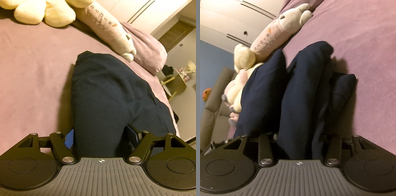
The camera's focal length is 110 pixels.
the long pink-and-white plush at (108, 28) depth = 20.6 in
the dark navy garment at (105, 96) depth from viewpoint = 6.2 in
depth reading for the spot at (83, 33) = 21.1 in
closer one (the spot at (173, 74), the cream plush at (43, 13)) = the cream plush at (43, 13)
